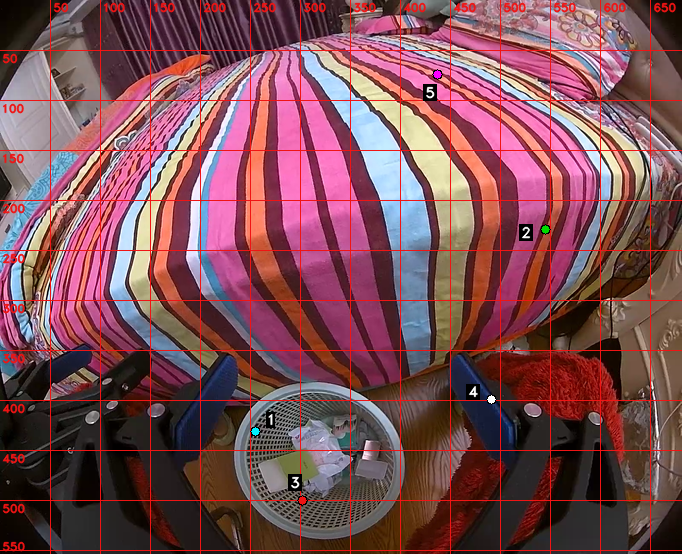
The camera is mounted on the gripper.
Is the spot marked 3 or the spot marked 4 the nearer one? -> spot marked 4
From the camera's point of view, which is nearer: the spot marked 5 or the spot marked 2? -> spot marked 2
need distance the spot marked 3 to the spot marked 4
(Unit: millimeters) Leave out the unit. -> 450
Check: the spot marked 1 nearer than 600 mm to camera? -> yes
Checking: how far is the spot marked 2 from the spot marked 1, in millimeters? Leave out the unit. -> 473
